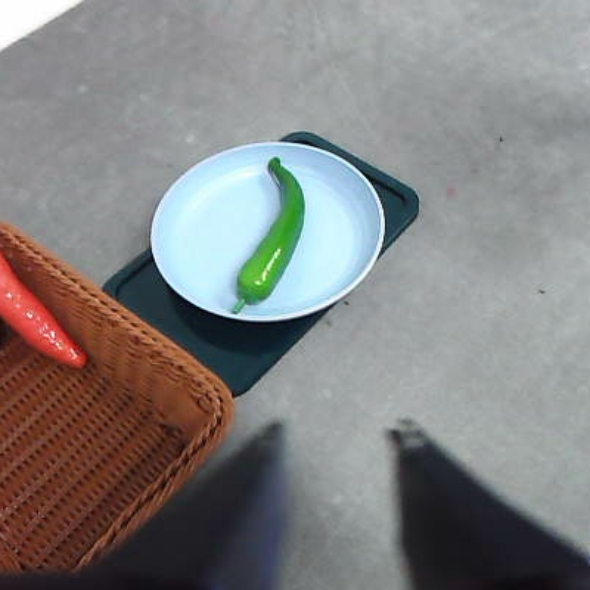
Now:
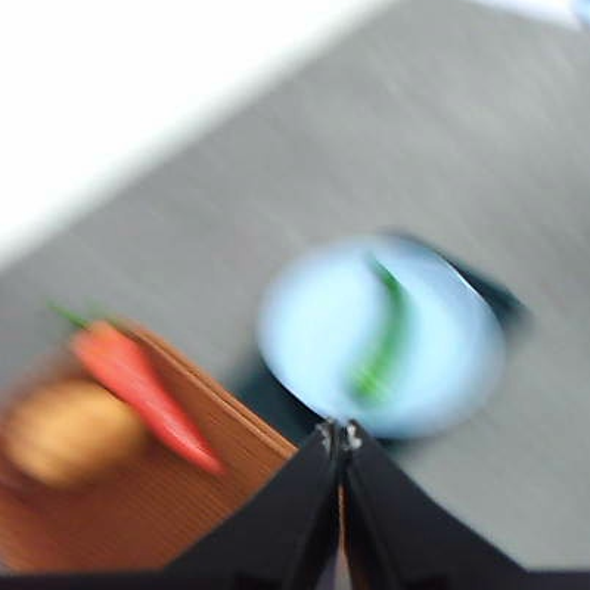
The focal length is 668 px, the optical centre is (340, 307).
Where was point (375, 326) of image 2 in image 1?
[267, 222]
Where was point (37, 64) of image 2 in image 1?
out of view
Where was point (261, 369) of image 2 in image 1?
[147, 267]
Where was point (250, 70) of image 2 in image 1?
out of view
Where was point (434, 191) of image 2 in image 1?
[331, 79]
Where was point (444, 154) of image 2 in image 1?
[342, 40]
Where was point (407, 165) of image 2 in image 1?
[303, 52]
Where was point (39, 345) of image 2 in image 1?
out of view
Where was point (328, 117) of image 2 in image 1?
out of view
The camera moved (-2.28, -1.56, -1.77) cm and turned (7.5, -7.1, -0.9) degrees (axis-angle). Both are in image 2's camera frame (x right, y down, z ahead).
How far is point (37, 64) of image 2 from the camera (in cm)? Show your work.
Match in image 1: out of view, so can't triangulate
Estimated depth ≈ 70.7 cm
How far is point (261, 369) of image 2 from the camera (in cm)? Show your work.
Match in image 1: (147, 267)
Lens distortion: small
Without the rotation = (147, 267) rotated by (-7.5, 7.1, 0.9) degrees = (234, 352)
Shift in x = 234 - 261 = -27 px
Pixels from centre = 234 - 340 = -106 px
Depth = (focal length · move right - pixels from centre · move ahead) / shift = (668 · (-2.28) - (-106) · (-1.77)) / (-27) = (-1523.04 - 187.62) / (-27) = -1710.66 / (-27) = 63.4 cm
